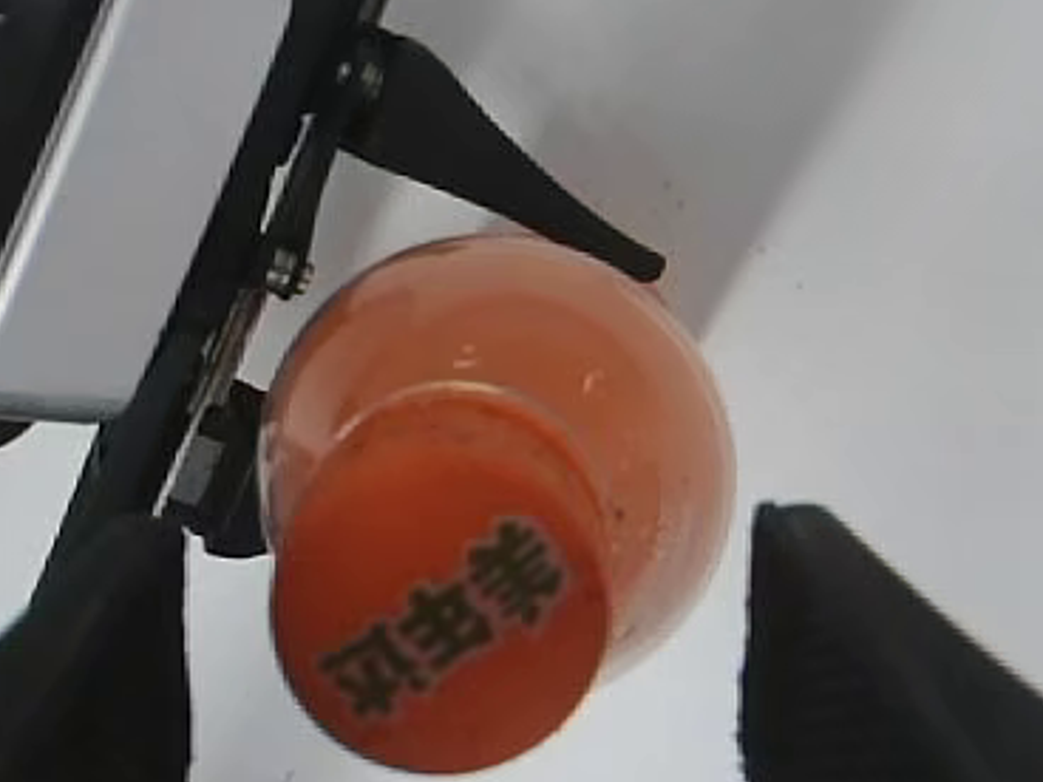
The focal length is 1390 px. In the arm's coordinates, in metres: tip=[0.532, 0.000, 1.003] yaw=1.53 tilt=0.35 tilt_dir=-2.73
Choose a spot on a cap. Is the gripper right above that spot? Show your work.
Cap: at (443, 593)
Spot straight below the gripper: (469, 619)
Error right in the image ≈ -0.001 m
Error up in the image ≈ 0.004 m
Image right, in the arm's axes = (cos(yaw), sin(yaw)) = (cos(1.53), sin(1.53)) = (0.041, 0.999)
Image up, in the arm's axes = (-sin(yaw), cos(yaw)) = (-0.999, 0.041)
Move = error right · image right + error up · image up = -0.001 · (0.041, 0.999) + 0.004 · (-0.999, 0.041) = (-0.004, -0.001) m
Goal = tip + move = (0.532, 0.000) + (-0.004, -0.001) = (0.528, -0.001) m
Length of the move = √((-0.004)² + (-0.001)²) = 0.004 m
Lined up (within 0.02 m)? 0.004 < 0.02, so yes
